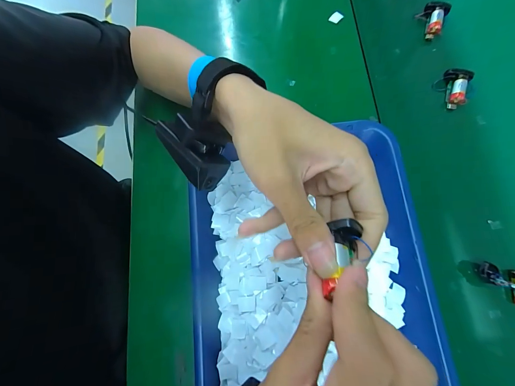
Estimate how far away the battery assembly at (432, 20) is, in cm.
37.4
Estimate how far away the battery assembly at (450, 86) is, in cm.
34.4
